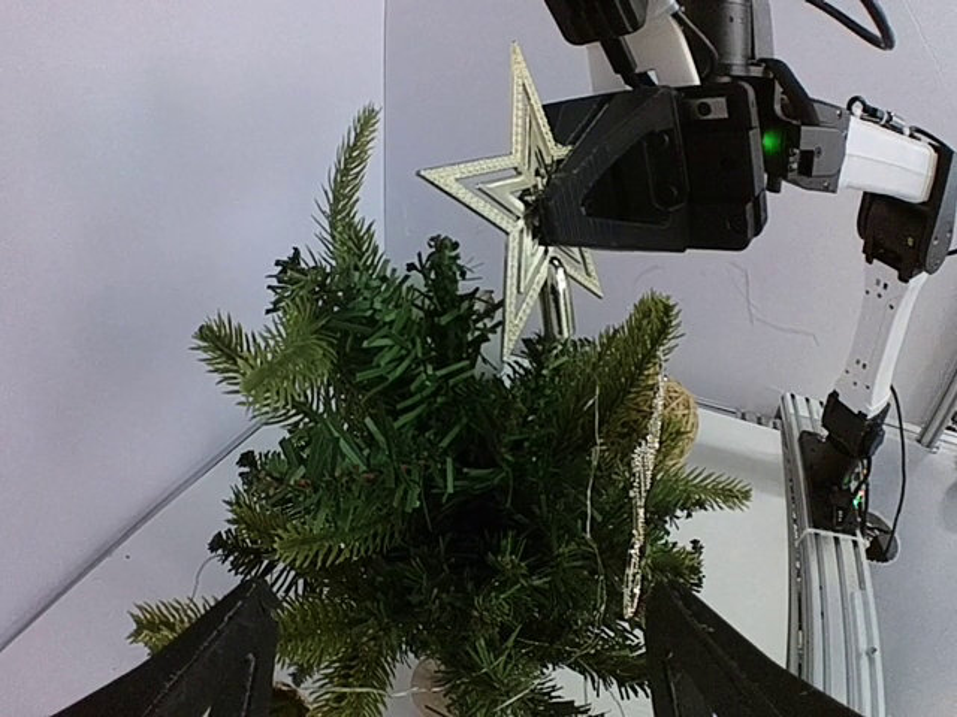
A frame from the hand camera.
How far is the star at (501,194) from the end effector fingertips?
a) 0.11 metres
b) 0.20 metres
Answer: a
